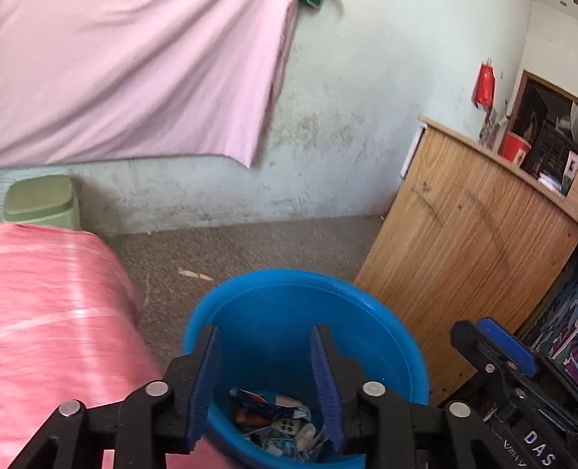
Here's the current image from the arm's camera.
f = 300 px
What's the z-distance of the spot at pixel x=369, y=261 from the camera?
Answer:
712mm
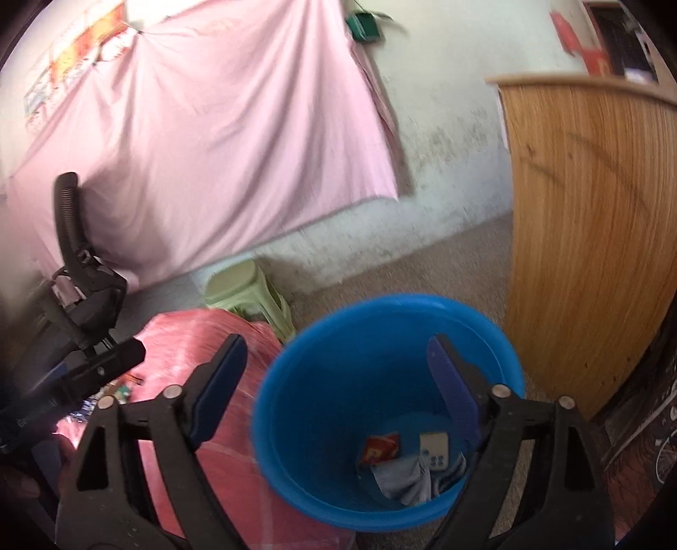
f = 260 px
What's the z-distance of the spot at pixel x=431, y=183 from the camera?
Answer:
1095mm
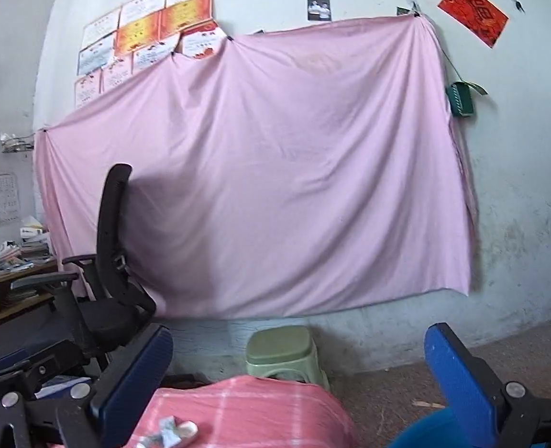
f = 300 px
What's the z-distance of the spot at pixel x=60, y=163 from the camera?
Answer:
1136mm
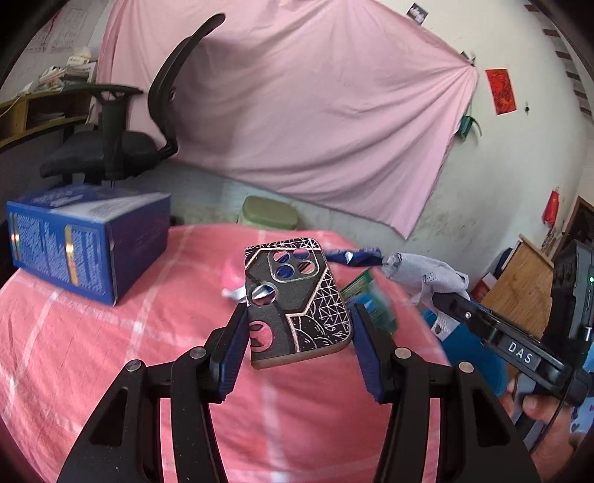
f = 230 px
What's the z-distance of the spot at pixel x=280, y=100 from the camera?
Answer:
791mm
